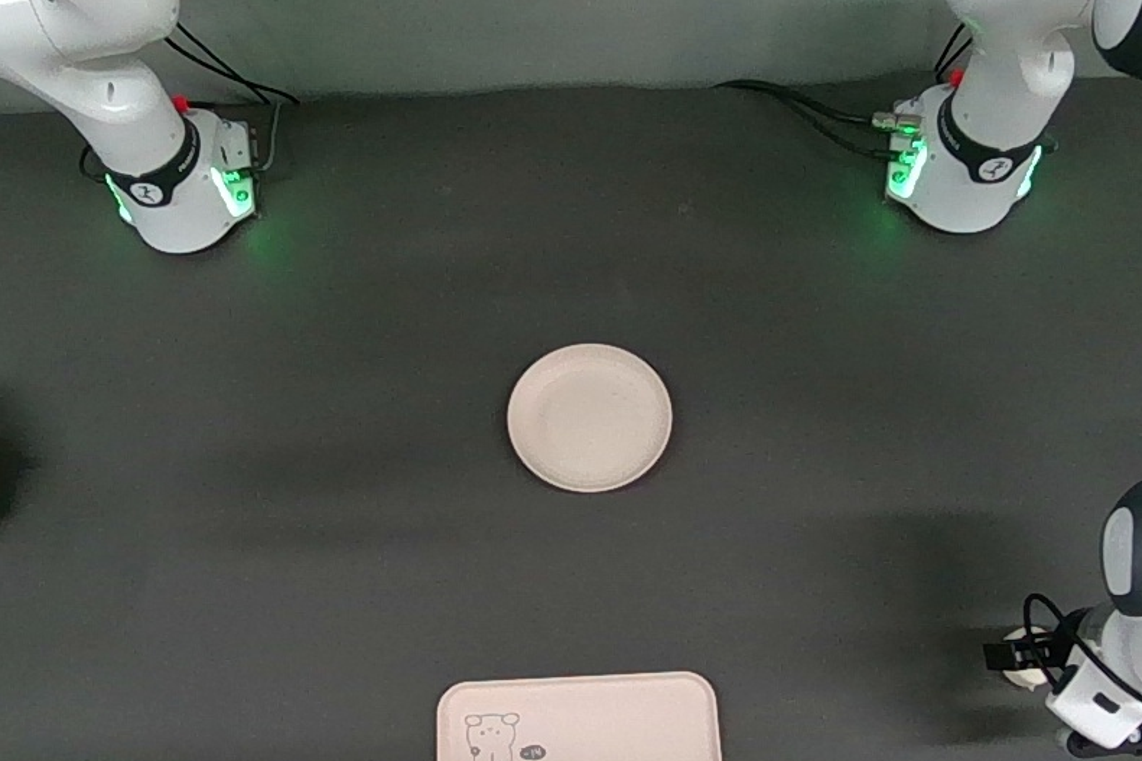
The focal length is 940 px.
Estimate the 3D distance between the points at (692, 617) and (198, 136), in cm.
86.5
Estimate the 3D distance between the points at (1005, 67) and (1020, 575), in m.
0.549
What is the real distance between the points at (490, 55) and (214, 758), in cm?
98.7
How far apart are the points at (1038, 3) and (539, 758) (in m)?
0.908
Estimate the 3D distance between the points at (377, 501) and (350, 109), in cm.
61.0
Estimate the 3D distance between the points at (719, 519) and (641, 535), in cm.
9.4
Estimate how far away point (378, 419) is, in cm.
117.1
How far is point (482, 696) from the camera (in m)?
1.041
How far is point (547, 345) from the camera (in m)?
1.190
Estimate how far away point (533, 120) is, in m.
1.314
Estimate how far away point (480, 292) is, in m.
1.217
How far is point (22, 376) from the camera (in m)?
1.215
